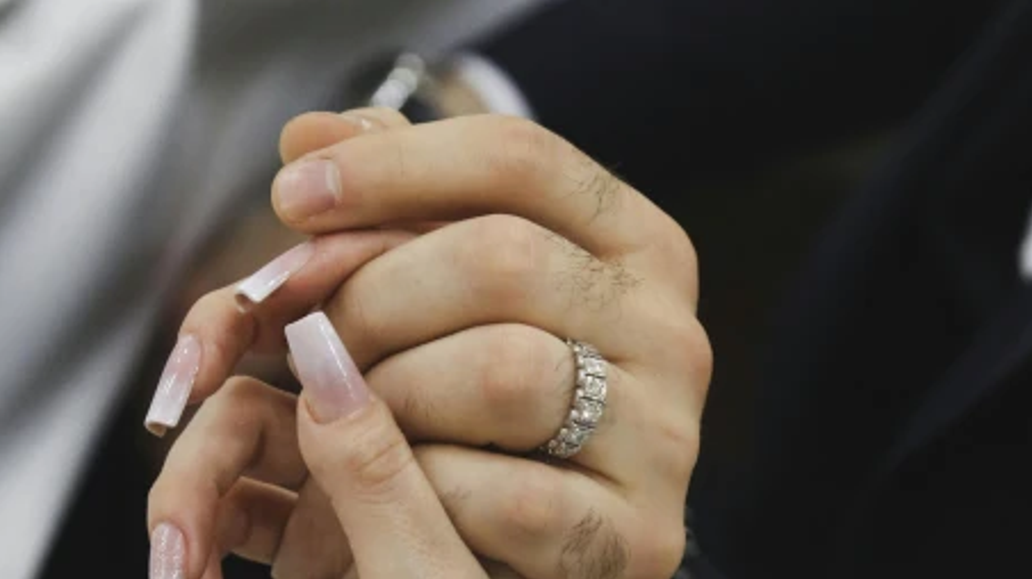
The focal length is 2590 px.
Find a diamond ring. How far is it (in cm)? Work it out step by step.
Pixel: (582, 404)
Edges: (563, 459), (595, 349)
Size in the image = sqrt((595 - 563)^2 + (459 - 349)^2) = 115 px
Physical size ≈ 2.4 cm
Depth = focal length * physical size / size in the image = 2590 * 2.4 / 115 = 54.1 cm
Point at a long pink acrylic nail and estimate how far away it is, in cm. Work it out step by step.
Pixel: (324, 368)
Edges: (301, 317), (347, 416)
Size in the image = sqrt((347 - 301)^2 + (416 - 317)^2) = 109 px
Physical size ≈ 2.2 cm
Depth = focal length * physical size / size in the image = 2590 * 2.2 / 109 = 52.3 cm
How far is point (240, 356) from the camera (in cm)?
54.9
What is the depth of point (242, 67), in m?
0.83
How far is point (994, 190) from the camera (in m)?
0.89
